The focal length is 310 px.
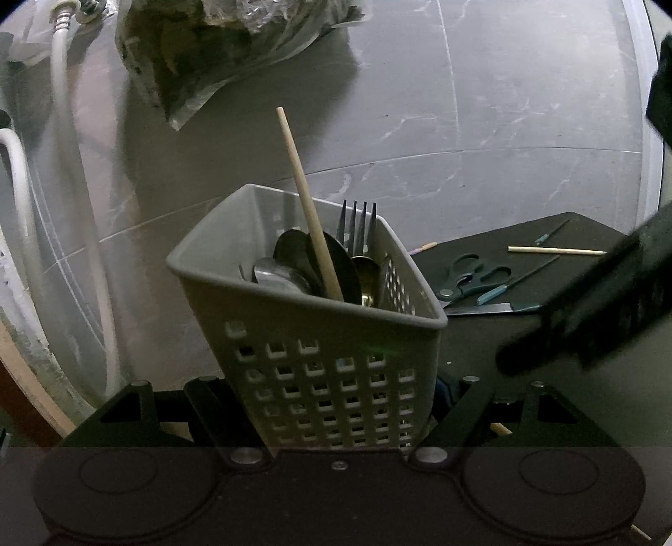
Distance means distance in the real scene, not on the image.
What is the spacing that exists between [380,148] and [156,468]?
16.42 inches

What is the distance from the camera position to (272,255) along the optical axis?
0.183 metres

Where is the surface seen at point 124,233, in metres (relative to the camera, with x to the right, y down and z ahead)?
(-0.282, -0.068, 0.339)

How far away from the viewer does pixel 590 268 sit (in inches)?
13.42

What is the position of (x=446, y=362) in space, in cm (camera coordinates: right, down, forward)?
(9.5, 6.8, 26.1)

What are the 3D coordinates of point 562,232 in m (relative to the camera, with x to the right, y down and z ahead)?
(0.399, -0.096, 0.454)

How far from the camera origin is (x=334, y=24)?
9.74 inches

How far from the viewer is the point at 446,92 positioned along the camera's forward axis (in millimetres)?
372

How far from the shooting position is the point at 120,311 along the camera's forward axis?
14.99 inches

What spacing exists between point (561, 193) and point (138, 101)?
74.5cm

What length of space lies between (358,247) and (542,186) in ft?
1.687

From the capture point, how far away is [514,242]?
443 mm

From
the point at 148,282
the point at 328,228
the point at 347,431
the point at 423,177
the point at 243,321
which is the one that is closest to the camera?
the point at 243,321

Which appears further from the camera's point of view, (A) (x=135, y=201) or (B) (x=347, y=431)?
(A) (x=135, y=201)

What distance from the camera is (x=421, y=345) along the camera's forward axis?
89 millimetres

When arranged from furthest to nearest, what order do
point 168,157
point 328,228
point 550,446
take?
1. point 168,157
2. point 328,228
3. point 550,446

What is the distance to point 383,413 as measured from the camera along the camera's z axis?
0.346 feet

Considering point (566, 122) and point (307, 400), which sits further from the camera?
point (566, 122)

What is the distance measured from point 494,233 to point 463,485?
0.517 meters

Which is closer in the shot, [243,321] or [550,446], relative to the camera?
[550,446]

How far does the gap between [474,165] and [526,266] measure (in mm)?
180

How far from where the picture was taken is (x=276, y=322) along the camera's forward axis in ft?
0.280

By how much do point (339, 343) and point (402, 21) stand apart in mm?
445
